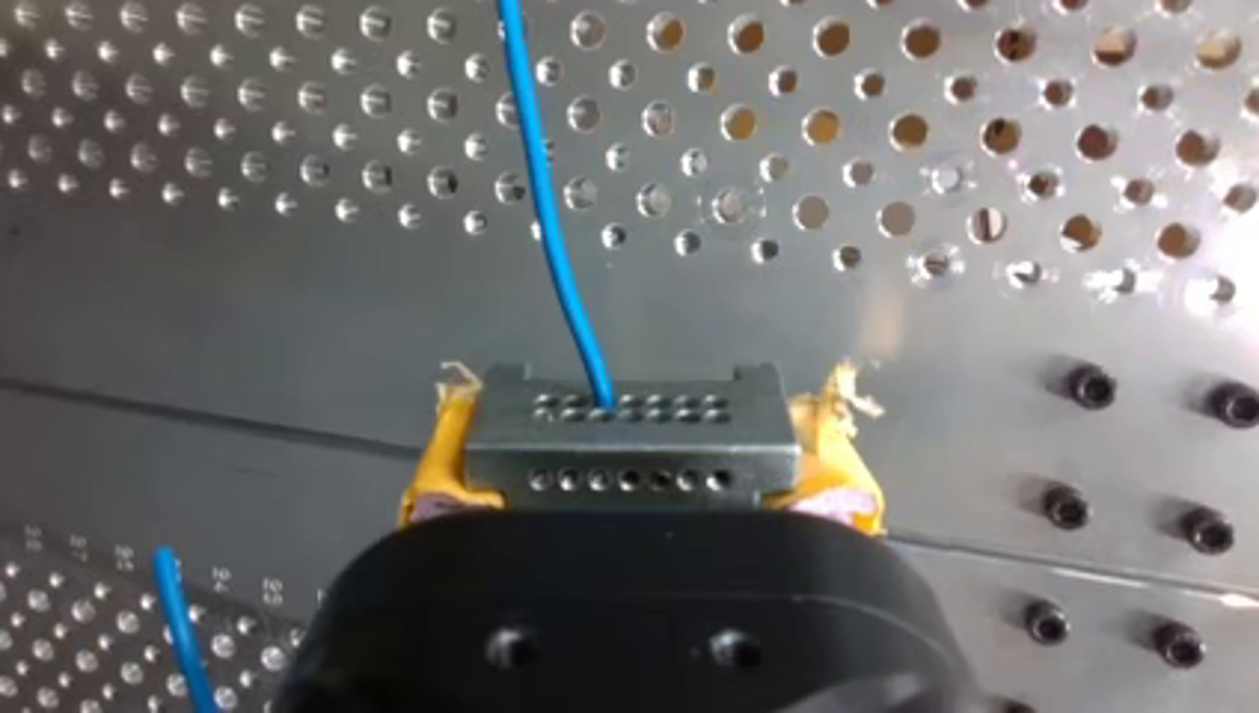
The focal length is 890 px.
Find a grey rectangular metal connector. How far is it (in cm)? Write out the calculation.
Location: (693, 447)
Edges: (470, 436), (794, 436)
Span in pixels = 794 - 470 = 324 px
Actual span: about 4.2 cm
Depth = focal length * actual span / span in pixels = 890 * 4.2 / 324 = 11.5 cm
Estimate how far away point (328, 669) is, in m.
0.073
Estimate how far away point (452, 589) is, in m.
0.080
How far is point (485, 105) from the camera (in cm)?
23.7
